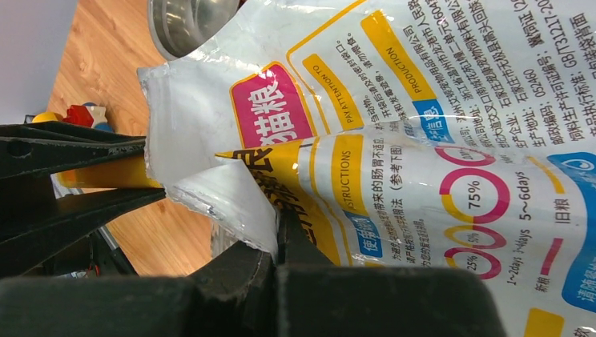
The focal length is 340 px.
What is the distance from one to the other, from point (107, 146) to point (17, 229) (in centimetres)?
5.6

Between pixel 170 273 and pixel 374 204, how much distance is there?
40.8 centimetres

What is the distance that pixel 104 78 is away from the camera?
1.664 feet

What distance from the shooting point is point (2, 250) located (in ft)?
0.474

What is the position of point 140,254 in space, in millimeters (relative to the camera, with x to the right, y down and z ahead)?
(-221, 121, 477)

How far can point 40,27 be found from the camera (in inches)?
22.33

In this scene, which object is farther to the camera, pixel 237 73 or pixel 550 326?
pixel 237 73

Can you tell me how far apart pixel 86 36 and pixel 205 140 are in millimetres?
517

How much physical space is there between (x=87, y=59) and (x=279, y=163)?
550 mm

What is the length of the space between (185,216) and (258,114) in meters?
0.318

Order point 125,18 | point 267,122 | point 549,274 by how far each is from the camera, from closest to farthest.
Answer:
1. point 549,274
2. point 267,122
3. point 125,18

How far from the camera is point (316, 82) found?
0.444 feet

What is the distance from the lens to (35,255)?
0.157 m

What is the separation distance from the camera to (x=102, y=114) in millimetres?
488

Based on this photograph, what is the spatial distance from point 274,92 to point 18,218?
146mm

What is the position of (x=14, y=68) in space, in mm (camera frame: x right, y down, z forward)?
(-488, -172, 582)

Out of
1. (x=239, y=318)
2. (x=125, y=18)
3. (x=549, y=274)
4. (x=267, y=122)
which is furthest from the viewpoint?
(x=125, y=18)

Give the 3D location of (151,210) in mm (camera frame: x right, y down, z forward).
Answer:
(-197, 56, 459)

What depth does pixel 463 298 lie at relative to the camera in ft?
0.105

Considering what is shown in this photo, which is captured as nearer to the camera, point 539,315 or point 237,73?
point 539,315

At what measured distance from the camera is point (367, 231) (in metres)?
0.117

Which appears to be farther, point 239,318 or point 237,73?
point 237,73

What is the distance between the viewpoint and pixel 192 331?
0.040 m
